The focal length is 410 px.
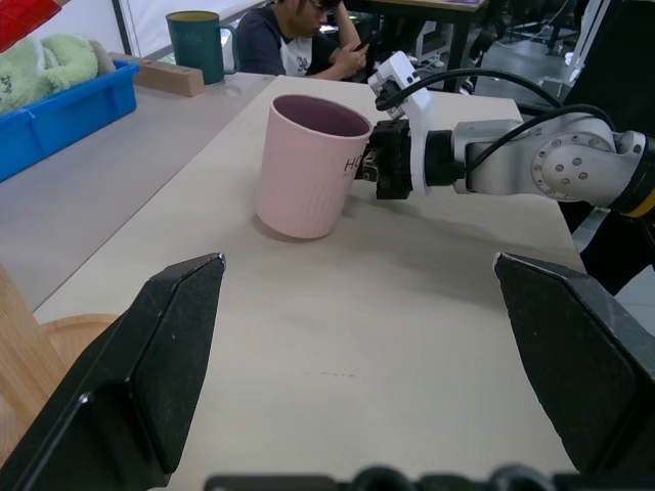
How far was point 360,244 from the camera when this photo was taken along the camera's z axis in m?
0.377

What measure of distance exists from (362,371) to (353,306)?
5.9 cm

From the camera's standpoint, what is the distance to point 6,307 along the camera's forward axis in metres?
0.178

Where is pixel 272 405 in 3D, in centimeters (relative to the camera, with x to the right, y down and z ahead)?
(-3.4, 9.9, 24.9)

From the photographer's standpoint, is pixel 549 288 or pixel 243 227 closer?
pixel 549 288

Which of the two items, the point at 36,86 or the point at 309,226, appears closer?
the point at 309,226

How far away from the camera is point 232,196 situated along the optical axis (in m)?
0.434

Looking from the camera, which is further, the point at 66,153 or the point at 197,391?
the point at 66,153

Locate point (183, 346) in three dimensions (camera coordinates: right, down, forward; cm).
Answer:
(-2.7, 1.8, 7.4)

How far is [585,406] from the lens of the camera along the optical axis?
6.9cm

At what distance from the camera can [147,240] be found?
0.373 meters

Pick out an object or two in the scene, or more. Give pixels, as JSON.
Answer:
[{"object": "person", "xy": [297, 36]}]

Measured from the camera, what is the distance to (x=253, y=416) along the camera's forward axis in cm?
24.3

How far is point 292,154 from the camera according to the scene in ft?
1.063

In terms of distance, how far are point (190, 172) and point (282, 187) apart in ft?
0.605

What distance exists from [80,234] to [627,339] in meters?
0.424

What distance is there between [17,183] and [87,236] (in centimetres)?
15.6

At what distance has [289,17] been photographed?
1112mm
